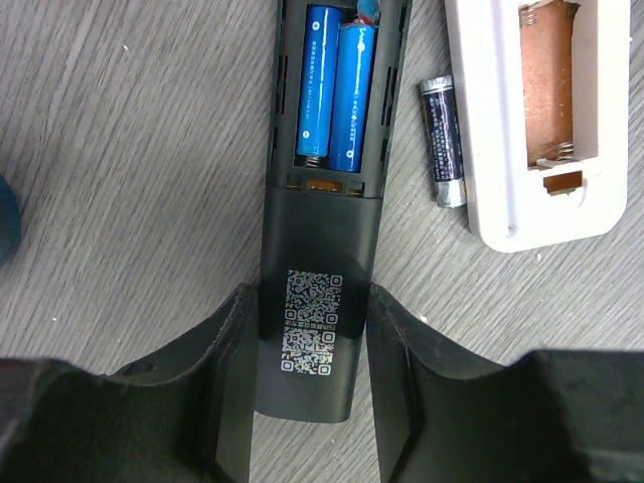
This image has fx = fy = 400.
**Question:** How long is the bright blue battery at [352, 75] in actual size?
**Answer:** 4.2 cm

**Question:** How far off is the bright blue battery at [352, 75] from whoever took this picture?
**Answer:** 11.6 cm

